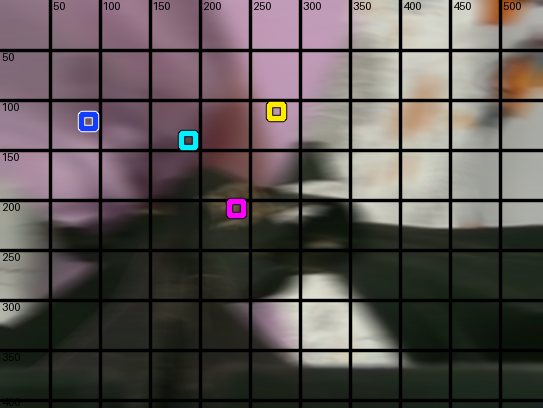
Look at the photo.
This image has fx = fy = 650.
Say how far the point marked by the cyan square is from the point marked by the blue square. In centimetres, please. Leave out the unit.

3.2

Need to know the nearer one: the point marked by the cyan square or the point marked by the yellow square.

point marked by the yellow square

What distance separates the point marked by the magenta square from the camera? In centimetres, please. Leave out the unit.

18.7

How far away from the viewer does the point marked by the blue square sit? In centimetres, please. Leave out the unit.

19.7

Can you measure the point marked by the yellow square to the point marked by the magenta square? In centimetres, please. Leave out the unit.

3.3

